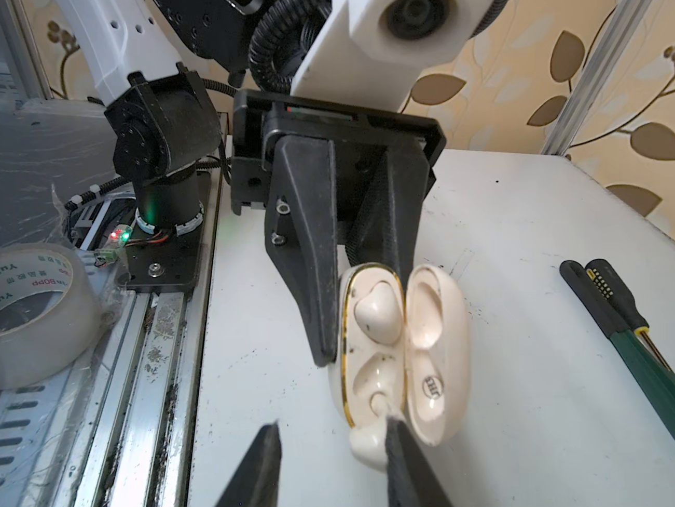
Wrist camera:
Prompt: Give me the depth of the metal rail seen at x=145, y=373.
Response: 0.275 metres.

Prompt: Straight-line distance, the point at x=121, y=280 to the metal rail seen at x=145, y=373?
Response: 0.101 metres.

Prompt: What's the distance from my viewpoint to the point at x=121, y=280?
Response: 0.330 metres.

